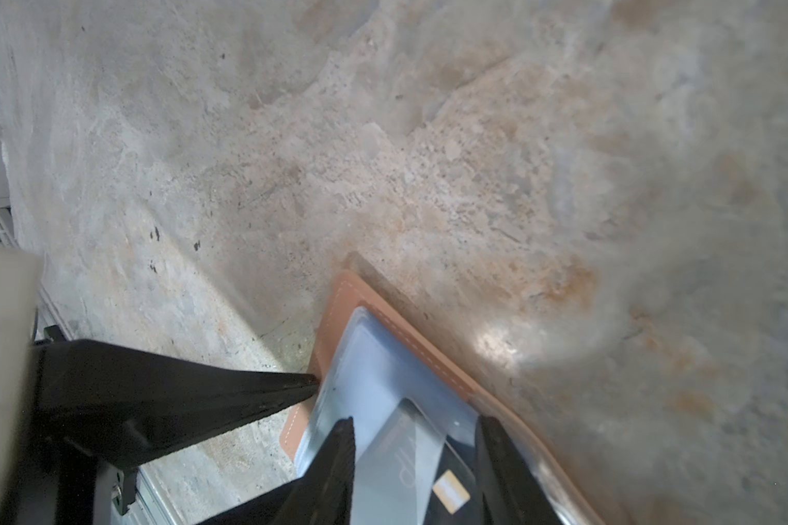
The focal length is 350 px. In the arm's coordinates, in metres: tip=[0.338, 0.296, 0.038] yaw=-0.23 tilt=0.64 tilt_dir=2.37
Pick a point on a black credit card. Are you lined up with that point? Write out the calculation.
Black credit card: at (465, 464)
Going straight down, the gripper lands at: (451, 396)
Gap right in the picture ≈ 0.006 m
Gap up in the picture ≈ -0.018 m
Picture right, in the arm's axes = (cos(yaw), sin(yaw)) = (cos(-0.23), sin(-0.23)) = (0.974, -0.228)
Picture up, in the arm's axes = (-sin(yaw), cos(yaw)) = (0.228, 0.974)
Move = gap right × picture right + gap up × picture up = 0.006 × (0.974, -0.228) + (-0.018) × (0.228, 0.974) = (0.002, -0.019) m
Target = tip + move = (0.338, 0.296) + (0.002, -0.019) = (0.340, 0.277) m
Length of the move = √(0.002² + (-0.019)²) = 0.019 m
Lined up (within 0.02 m)? 0.019 < 0.02, so yes
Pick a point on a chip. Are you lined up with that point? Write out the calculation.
Chip: at (450, 494)
Going straight down, the gripper lands at: (451, 396)
Gap right in the picture ≈ 0.003 m
Gap up in the picture ≈ -0.029 m
Picture right, in the arm's axes = (cos(yaw), sin(yaw)) = (cos(-0.23), sin(-0.23)) = (0.974, -0.228)
Picture up, in the arm's axes = (-sin(yaw), cos(yaw)) = (0.228, 0.974)
Move = gap right × picture right + gap up × picture up = 0.003 × (0.974, -0.228) + (-0.029) × (0.228, 0.974) = (-0.004, -0.029) m
Target = tip + move = (0.338, 0.296) + (-0.004, -0.029) = (0.334, 0.267) m
Length of the move = √((-0.004)² + (-0.029)²) = 0.029 m
Lined up (within 0.02 m)? 0.029 ≥ 0.02, so no
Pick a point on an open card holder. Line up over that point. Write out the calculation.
Open card holder: at (344, 299)
Going straight down, the gripper lands at: (451, 396)
Gap right in the picture ≈ -0.049 m
Gap up in the picture ≈ 0.020 m
Picture right, in the arm's axes = (cos(yaw), sin(yaw)) = (cos(-0.23), sin(-0.23)) = (0.974, -0.228)
Picture up, in the arm's axes = (-sin(yaw), cos(yaw)) = (0.228, 0.974)
Move = gap right × picture right + gap up × picture up = -0.049 × (0.974, -0.228) + 0.020 × (0.228, 0.974) = (-0.043, 0.031) m
Target = tip + move = (0.338, 0.296) + (-0.043, 0.031) = (0.295, 0.327) m
Length of the move = √((-0.043)² + 0.031²) = 0.053 m
Already lined up (within 0.02 m)? 0.053 ≥ 0.02, so no
